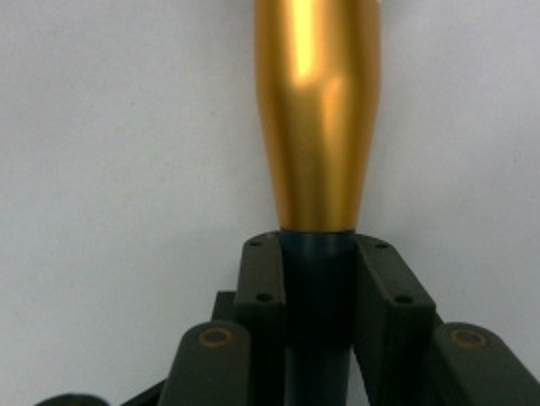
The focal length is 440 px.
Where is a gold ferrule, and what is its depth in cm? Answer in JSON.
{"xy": [317, 35], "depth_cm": 7.5}
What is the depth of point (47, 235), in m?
0.141
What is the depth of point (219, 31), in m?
0.131
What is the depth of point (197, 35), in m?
0.131
